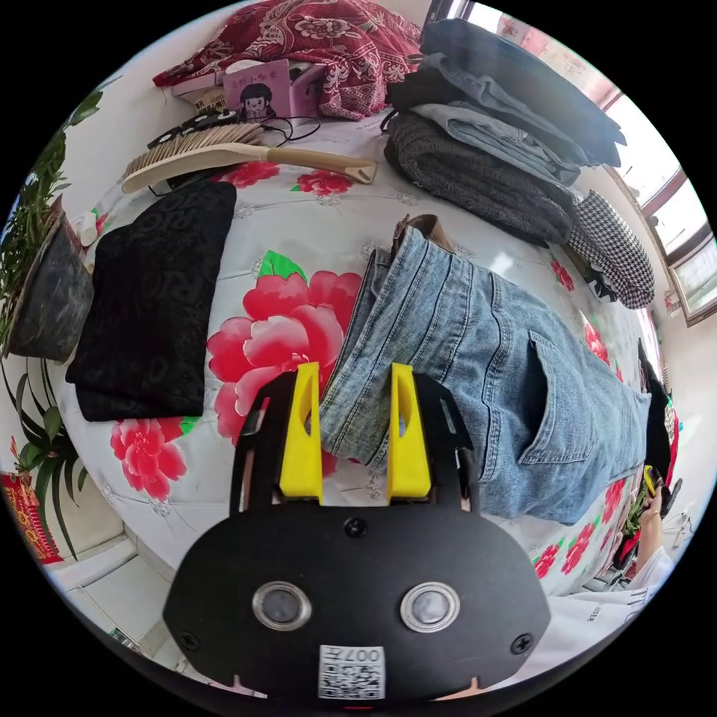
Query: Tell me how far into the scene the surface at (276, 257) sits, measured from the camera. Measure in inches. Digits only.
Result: 7.8
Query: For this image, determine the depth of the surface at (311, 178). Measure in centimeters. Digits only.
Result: 23.4
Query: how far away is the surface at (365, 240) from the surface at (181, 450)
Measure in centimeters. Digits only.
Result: 29.2
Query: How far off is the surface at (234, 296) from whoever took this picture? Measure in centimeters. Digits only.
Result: 18.3
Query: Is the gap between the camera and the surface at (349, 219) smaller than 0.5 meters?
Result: yes
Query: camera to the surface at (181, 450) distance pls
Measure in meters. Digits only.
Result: 0.146
